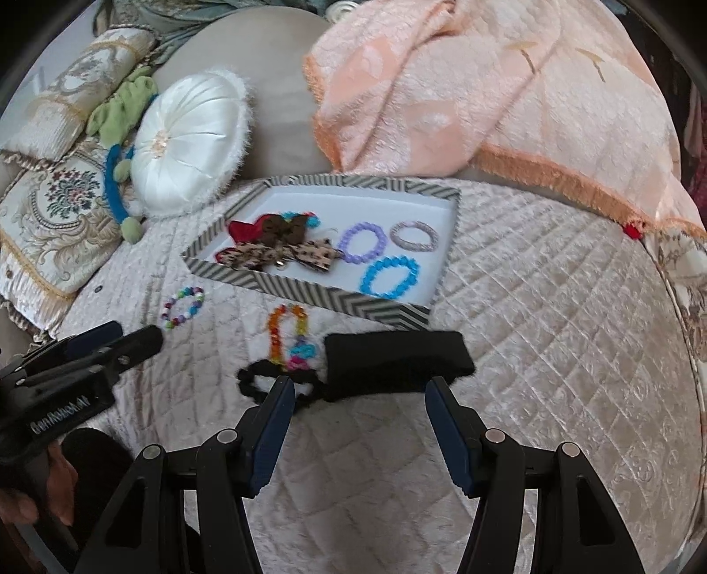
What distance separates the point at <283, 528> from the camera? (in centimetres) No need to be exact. 14
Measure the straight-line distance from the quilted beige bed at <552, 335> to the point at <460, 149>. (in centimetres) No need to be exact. 34
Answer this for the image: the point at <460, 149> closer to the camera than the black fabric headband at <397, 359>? no
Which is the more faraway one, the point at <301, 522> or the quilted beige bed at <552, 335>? quilted beige bed at <552, 335>
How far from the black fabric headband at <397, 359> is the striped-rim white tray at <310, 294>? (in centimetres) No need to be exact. 11
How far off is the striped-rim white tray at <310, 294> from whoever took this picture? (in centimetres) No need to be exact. 26
